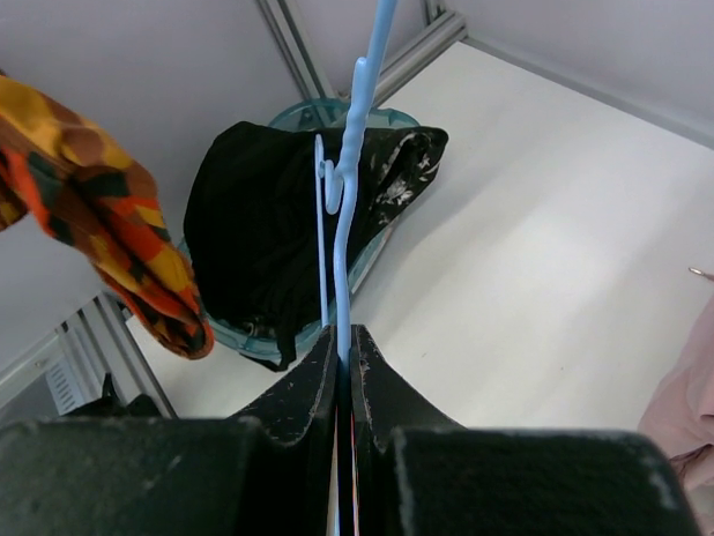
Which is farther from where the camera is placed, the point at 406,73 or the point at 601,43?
the point at 406,73

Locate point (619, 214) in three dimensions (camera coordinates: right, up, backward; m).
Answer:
(0.317, 0.065, -0.543)

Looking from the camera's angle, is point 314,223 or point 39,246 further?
point 39,246

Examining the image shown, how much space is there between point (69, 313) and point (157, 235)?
49.8cm

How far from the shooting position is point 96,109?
530mm

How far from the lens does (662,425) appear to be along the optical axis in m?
0.29

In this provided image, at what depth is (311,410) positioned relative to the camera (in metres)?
0.08

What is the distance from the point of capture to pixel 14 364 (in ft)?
2.19

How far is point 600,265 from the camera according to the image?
1.698ft

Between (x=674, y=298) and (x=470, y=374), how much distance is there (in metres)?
0.23

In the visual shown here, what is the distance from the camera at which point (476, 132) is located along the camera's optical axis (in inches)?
26.21

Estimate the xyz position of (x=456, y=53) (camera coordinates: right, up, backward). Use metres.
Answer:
(0.168, 0.361, -0.762)

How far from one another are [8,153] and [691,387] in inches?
15.82

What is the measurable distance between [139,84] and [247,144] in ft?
0.48

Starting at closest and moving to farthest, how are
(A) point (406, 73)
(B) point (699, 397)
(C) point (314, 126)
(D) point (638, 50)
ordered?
1. (B) point (699, 397)
2. (D) point (638, 50)
3. (C) point (314, 126)
4. (A) point (406, 73)

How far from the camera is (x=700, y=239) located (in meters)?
0.50

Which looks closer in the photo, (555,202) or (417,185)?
(417,185)

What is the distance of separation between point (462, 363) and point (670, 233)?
282mm

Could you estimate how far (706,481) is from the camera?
288 millimetres

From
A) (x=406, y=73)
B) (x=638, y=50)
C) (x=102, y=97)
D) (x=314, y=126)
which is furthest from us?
(x=406, y=73)

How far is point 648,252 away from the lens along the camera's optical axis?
51.0 centimetres

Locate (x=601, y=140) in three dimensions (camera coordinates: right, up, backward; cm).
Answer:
(32.7, 17.1, -60.2)

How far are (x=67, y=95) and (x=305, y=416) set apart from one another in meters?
0.57
